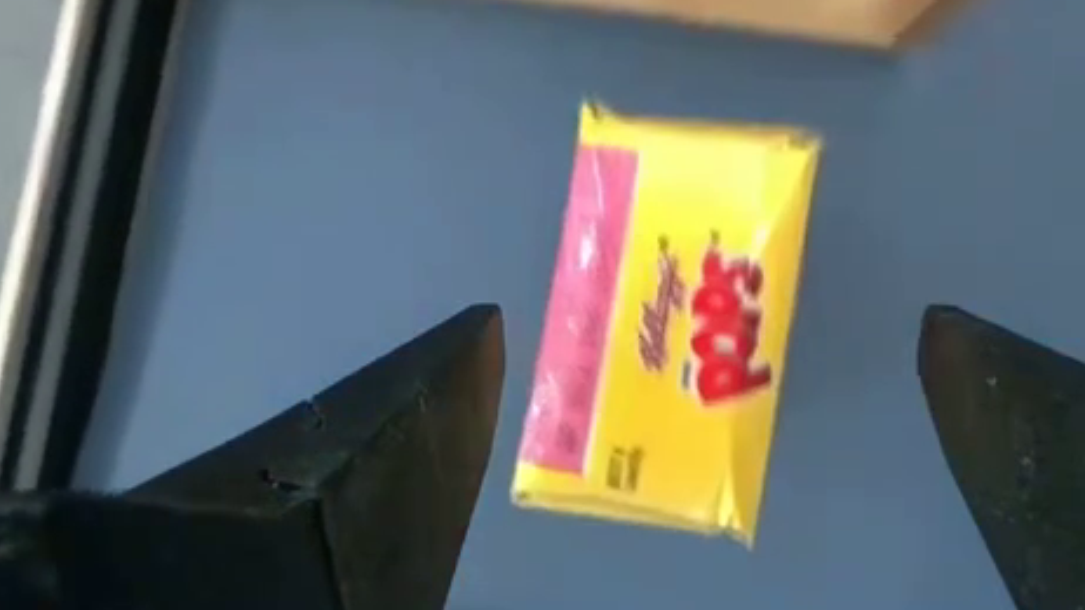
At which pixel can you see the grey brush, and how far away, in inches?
This photo doesn't show any grey brush.
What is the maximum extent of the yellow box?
I'd say 2.6 in.
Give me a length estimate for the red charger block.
I can't find the red charger block in this picture.
